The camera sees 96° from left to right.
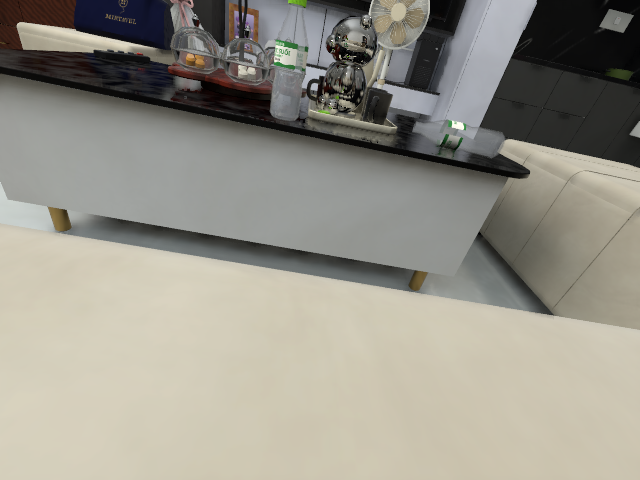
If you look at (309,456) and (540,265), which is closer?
(309,456)

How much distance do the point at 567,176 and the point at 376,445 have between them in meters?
1.046

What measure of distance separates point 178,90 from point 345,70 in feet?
1.237

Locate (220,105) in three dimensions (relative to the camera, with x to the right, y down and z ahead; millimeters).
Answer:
(-204, -276, 592)

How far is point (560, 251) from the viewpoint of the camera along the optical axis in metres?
0.807

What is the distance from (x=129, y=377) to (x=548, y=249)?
1051mm

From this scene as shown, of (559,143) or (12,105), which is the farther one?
(559,143)

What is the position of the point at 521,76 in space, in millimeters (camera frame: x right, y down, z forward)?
(1473, -1196, 2112)

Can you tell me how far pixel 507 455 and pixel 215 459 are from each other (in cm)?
9.0

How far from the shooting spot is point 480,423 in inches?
3.93

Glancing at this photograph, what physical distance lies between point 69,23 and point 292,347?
3184 mm

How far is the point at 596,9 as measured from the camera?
7.700ft

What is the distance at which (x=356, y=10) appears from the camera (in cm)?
224.4

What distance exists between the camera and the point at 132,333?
0.103 metres

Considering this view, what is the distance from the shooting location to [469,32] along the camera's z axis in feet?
6.820

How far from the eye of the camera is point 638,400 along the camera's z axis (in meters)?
0.122

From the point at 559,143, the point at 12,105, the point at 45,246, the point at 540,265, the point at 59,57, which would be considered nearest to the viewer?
the point at 45,246

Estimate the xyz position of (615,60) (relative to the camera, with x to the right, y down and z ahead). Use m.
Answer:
(2.583, -1.569, 2.524)

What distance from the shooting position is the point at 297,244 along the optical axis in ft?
2.400

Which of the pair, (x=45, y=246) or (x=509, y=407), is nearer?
(x=509, y=407)

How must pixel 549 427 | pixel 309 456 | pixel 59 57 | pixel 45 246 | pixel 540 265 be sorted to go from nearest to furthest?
pixel 309 456
pixel 549 427
pixel 45 246
pixel 59 57
pixel 540 265

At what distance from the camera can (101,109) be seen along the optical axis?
0.576 meters

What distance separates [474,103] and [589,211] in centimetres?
182.5
